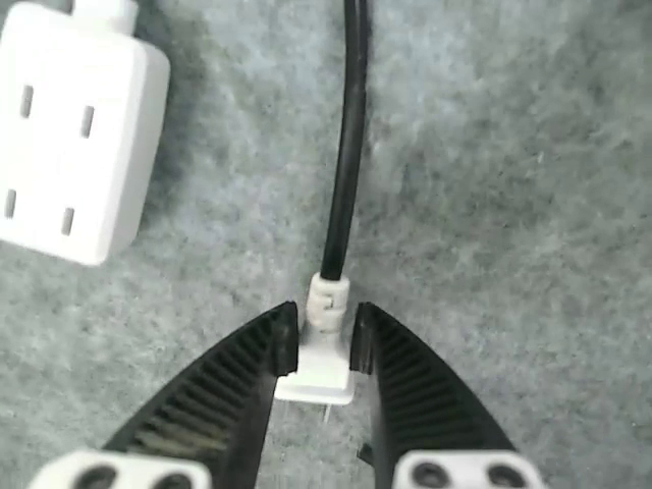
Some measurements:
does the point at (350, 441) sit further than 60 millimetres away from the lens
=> yes
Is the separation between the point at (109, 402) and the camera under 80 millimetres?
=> no
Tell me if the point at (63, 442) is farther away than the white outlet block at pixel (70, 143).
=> yes
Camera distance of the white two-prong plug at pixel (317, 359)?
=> ~127 millimetres
